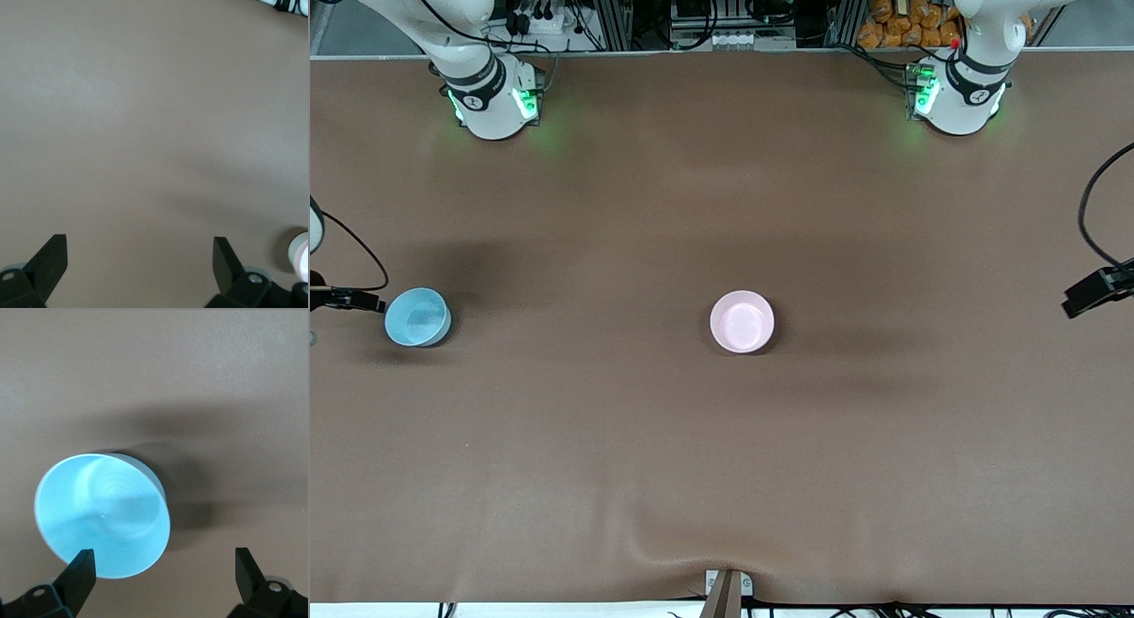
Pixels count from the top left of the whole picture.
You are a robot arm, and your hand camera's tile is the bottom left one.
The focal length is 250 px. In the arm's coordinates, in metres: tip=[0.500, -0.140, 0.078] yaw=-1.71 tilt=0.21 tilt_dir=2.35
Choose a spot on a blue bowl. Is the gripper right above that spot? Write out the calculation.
Blue bowl: pixel (102, 514)
Spot straight below the gripper: (182, 496)
Gap right in the image ≈ -0.086 m
Gap up in the image ≈ -0.021 m
Image right, in the arm's axes = (cos(yaw), sin(yaw)) = (cos(-1.71), sin(-1.71)) = (-0.139, -0.990)
Image up, in the arm's axes = (-sin(yaw), cos(yaw)) = (0.990, -0.139)
Move = gap right · image right + gap up · image up = -0.086 · (-0.139, -0.990) + (-0.021) · (0.990, -0.139) = (-0.009, 0.088) m
Target = tip + move = (0.500, -0.140) + (-0.009, 0.088) = (0.491, -0.052) m
Distance to move = √((-0.009)² + 0.088²) = 0.088 m
Lined up (within 0.02 m)? 0.088 ≥ 0.02, so no
